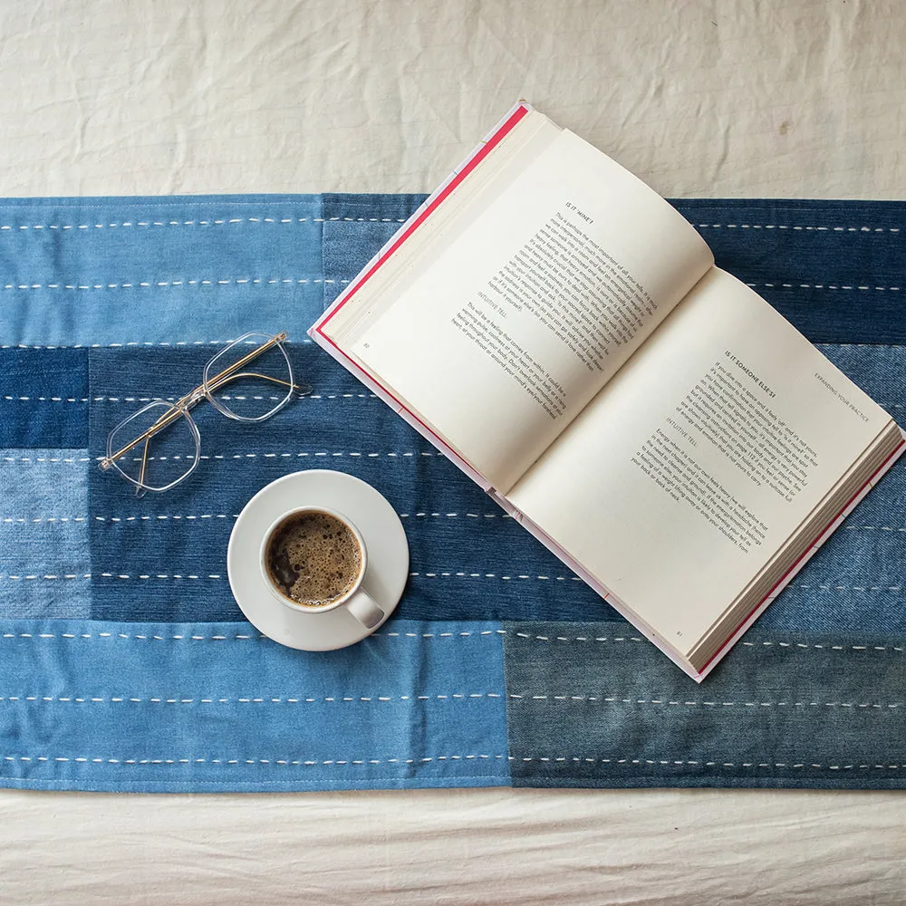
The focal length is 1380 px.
Input: length the white coffee cup @ (348, 596) please
Use centimetres.
Output: It's 8.9 centimeters long.
Input: Grasp planning: width of the book page @ (701, 458)? Use centimetres.
Output: Just about 15.1 centimeters.
Input: Before the grasp: does the white coffee cup @ (348, 596) fit within a 4 centimeters grip aperture? Write 1 for yes and 0 for no.
Output: 0
Input: Tell me the width of the white saucer @ (346, 506) in the real world. Use centimetres.
Output: 11.7 centimeters wide.
Input: I'd like to know the width of the eyeglass lens @ (158, 448). Use centimetres.
Output: It measures about 5.8 centimeters.
Input: Compute the norm of the vector from the white saucer @ (346, 506) to the book page @ (701, 458). Use centimetres.
Output: It's about 23.0 centimeters.
